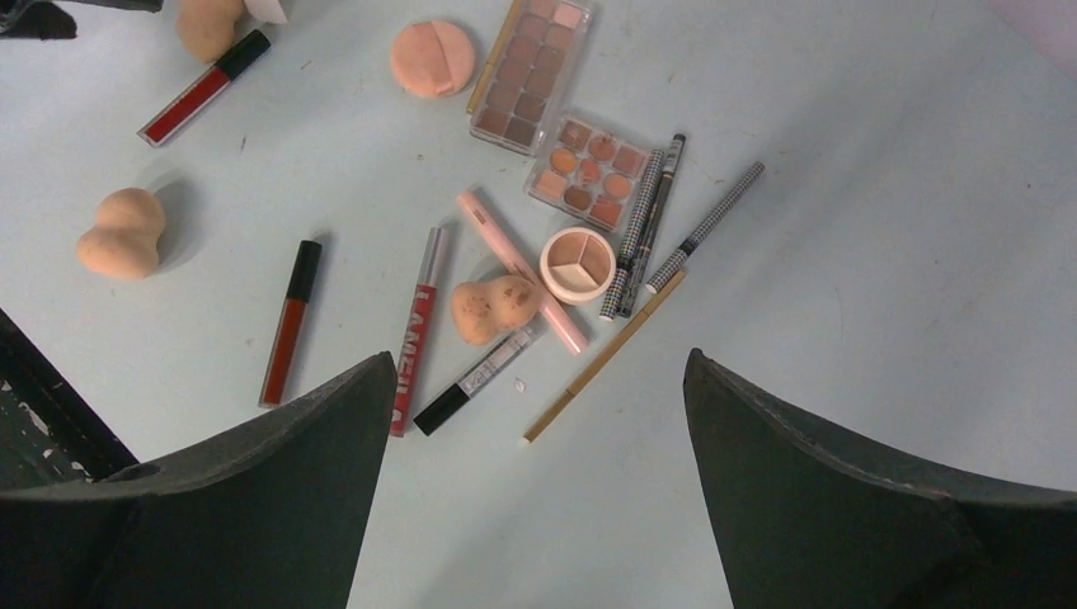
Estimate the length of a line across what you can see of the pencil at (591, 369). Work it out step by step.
Actual size ≈ 15.4 cm
Endpoints: (524, 441), (684, 272)
Size in pixels = √((684 − 524)² + (441 − 272)²) = 233 px
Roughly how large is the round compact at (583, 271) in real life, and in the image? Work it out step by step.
Actual size ≈ 4.9 cm
Endpoints: (550, 239), (604, 292)
Size in pixels = √((604 − 550)² + (292 − 239)²) = 76 px
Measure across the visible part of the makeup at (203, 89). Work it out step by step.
Actual size ≈ 10.3 cm
Endpoints: (146, 141), (264, 35)
Size in pixels = √((264 − 146)² + (141 − 35)²) = 159 px
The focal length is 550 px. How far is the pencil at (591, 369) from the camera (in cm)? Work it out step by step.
Distance = focal length × actual size ÷ size in pixels = 550 × 15.4 ÷ 233 = 36.4 cm
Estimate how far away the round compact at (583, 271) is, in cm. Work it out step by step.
Distance = focal length × actual size ÷ size in pixels = 550 × 4.9 ÷ 76 = 35.5 cm
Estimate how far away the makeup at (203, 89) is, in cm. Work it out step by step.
Distance = focal length × actual size ÷ size in pixels = 550 × 10.3 ÷ 159 = 35.6 cm
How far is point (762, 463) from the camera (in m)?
0.10
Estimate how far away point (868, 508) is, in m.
0.07
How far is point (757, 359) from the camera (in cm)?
37.1
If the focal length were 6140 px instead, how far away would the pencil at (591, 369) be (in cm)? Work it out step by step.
Distance = focal length × actual size ÷ size in pixels = 6140 × 15.4 ÷ 233 = 405.8 cm
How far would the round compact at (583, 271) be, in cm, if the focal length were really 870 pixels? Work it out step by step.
Distance = focal length × actual size ÷ size in pixels = 870 × 4.9 ÷ 76 = 56.1 cm
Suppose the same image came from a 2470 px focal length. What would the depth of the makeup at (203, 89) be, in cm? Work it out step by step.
Distance = focal length × actual size ÷ size in pixels = 2470 × 10.3 ÷ 159 = 160.0 cm
